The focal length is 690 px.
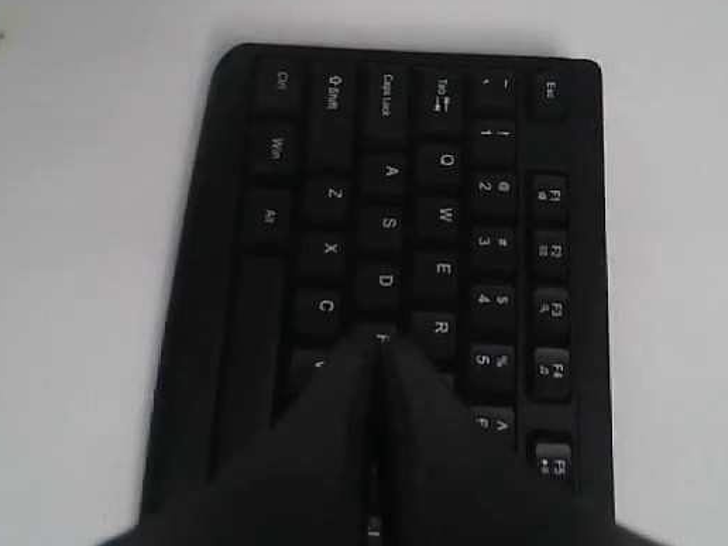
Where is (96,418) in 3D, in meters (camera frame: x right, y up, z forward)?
(-0.088, -0.047, 0.234)

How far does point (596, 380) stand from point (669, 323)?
41 millimetres

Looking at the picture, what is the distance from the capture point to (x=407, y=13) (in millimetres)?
262

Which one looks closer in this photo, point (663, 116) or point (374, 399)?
point (374, 399)

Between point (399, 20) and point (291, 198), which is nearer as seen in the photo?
point (291, 198)

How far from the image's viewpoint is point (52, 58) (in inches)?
10.08

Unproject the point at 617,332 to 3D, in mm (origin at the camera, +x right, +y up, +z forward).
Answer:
(87, -20, 242)

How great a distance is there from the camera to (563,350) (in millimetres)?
222

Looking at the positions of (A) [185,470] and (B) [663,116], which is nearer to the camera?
(A) [185,470]

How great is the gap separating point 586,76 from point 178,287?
0.524 ft

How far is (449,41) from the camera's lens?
0.260 metres

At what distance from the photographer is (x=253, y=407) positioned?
220 millimetres

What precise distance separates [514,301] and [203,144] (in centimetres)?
11.9

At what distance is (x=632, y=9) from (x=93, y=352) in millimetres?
234

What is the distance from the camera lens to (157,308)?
0.241 m

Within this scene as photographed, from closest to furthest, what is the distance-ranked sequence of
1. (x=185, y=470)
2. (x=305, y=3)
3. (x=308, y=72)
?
(x=185, y=470) < (x=308, y=72) < (x=305, y=3)

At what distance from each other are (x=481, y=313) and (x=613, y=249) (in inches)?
2.34

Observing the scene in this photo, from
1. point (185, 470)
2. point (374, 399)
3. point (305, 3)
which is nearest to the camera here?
point (374, 399)

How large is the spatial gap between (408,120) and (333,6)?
61mm

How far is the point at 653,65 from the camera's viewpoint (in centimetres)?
26.0

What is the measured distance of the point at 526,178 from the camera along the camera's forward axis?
0.236 meters

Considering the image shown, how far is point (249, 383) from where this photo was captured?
0.221m

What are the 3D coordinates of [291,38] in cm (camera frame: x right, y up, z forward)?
(-2.8, 8.9, 25.9)
